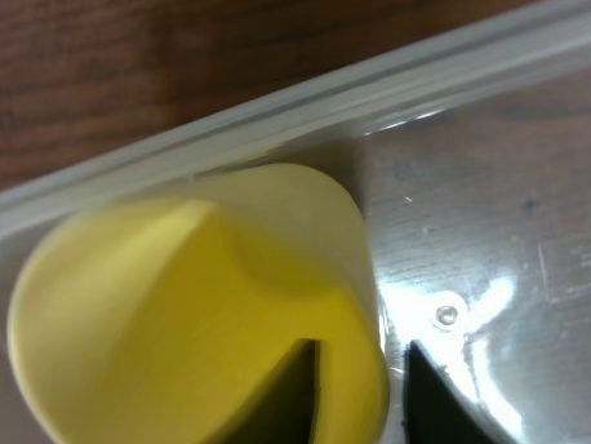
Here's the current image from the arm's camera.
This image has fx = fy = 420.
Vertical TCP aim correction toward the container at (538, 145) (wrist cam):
up
